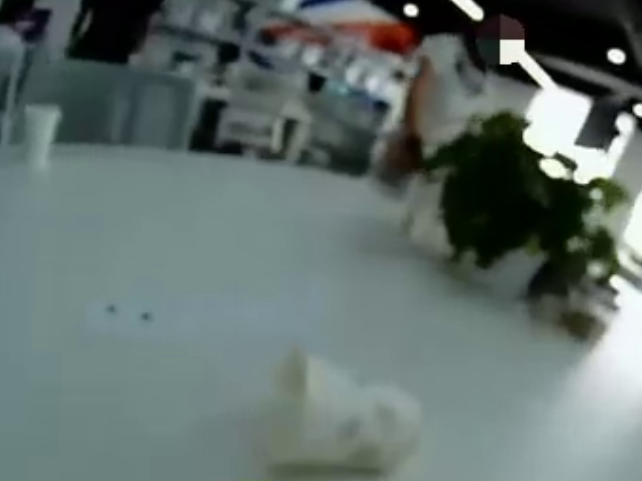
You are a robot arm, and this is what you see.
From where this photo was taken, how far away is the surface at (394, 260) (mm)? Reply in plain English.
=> Looking through the camera, the surface at (394, 260) is about 645 millimeters away.
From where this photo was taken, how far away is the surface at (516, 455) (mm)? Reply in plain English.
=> Looking through the camera, the surface at (516, 455) is about 274 millimeters away.
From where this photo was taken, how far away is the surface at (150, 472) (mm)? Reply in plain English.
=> Looking through the camera, the surface at (150, 472) is about 193 millimeters away.
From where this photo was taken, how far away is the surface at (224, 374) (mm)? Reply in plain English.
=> Looking through the camera, the surface at (224, 374) is about 291 millimeters away.
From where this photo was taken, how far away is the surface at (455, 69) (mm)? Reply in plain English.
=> Looking through the camera, the surface at (455, 69) is about 1322 millimeters away.
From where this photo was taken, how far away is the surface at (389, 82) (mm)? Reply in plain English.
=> Looking through the camera, the surface at (389, 82) is about 5278 millimeters away.
